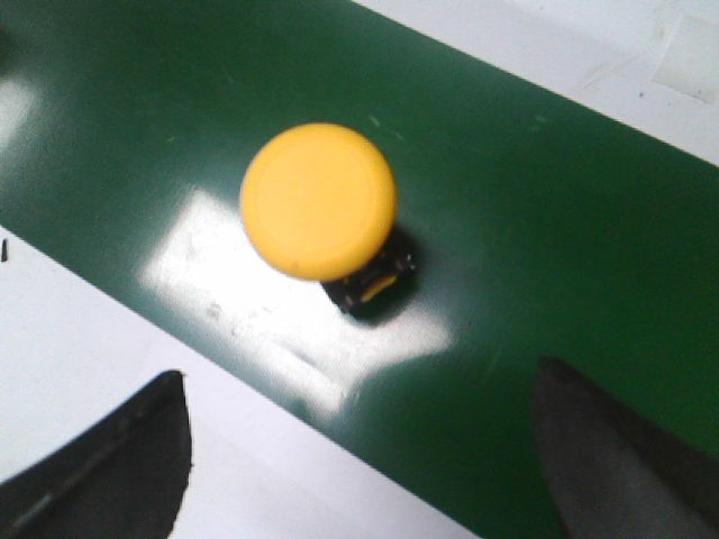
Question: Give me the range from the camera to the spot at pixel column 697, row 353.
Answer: around 18.5 centimetres

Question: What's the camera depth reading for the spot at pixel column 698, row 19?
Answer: around 27.9 centimetres

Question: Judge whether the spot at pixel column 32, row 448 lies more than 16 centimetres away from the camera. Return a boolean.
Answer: true

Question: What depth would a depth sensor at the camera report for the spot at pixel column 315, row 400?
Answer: around 19.7 centimetres

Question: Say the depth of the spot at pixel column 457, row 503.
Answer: around 18.5 centimetres

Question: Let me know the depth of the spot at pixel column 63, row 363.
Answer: around 28.6 centimetres

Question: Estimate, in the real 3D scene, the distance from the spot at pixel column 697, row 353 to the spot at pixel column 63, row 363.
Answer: around 28.3 centimetres

